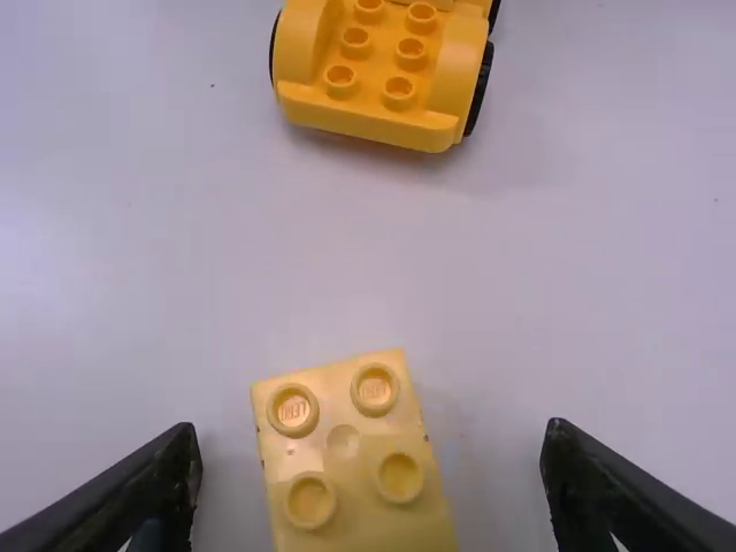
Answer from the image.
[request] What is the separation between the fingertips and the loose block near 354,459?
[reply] 14 mm
